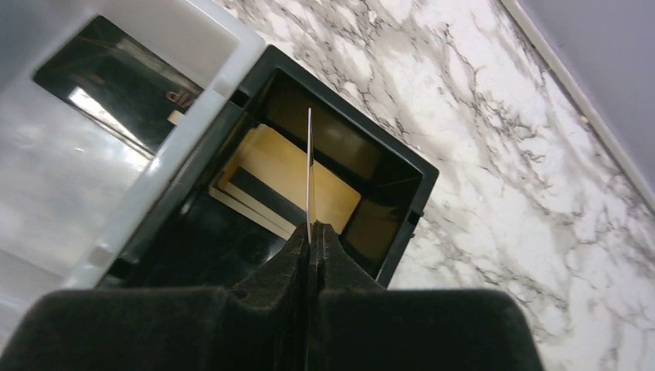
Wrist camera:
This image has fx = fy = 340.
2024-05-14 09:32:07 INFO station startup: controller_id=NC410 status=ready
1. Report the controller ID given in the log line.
The controller ID in the log line is NC410.
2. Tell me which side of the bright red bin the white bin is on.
There is no bright red bin; the bin beside the white one is black, and the white one is to its left.
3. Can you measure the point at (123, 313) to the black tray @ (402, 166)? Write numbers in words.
Eighteen centimetres
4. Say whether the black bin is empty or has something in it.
The black bin has something in it.
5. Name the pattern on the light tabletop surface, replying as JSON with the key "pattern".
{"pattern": "marbled"}
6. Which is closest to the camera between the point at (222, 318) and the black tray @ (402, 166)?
The point at (222, 318)
